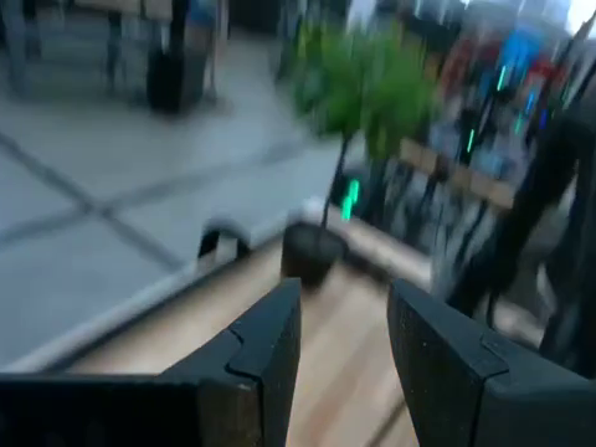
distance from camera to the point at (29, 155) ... 2.57 metres
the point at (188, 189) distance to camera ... 2.78 metres
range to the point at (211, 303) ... 0.63 metres
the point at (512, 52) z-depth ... 2.95 metres
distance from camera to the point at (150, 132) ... 3.41 metres
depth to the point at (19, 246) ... 1.89 metres
